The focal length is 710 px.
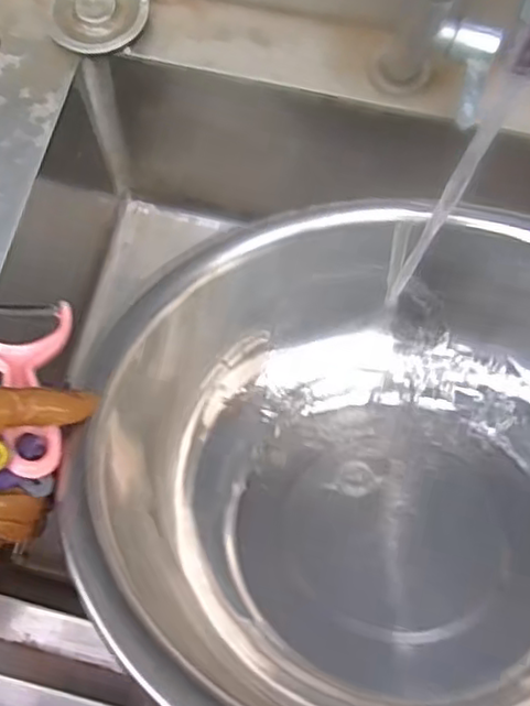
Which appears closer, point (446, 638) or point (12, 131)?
point (446, 638)

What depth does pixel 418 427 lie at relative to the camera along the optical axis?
0.496 meters

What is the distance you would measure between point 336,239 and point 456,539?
216mm

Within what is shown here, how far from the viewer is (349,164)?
2.542 ft

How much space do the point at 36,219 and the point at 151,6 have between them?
20.0 cm

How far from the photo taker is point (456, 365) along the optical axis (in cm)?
51.2

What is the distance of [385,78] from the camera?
1.855 feet

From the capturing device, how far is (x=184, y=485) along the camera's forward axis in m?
0.419

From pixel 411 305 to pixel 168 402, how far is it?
191 mm

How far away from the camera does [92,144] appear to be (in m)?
0.649

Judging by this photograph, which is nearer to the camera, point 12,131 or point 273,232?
point 273,232

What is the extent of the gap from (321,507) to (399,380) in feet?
0.351

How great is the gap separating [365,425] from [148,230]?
38.9 cm

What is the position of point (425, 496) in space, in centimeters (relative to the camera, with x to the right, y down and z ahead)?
(10.2, 9.2, 46.9)

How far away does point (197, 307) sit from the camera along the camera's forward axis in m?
0.440

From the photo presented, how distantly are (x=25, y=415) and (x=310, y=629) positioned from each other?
21.8 cm

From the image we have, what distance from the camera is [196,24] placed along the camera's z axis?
57.5 centimetres

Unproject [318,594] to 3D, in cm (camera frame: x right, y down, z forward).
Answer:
(3.2, 14.9, 44.4)

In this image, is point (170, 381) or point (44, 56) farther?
point (44, 56)

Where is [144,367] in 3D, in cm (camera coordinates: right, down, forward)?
(-7.1, 0.9, 41.5)

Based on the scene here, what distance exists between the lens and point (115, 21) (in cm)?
56.1
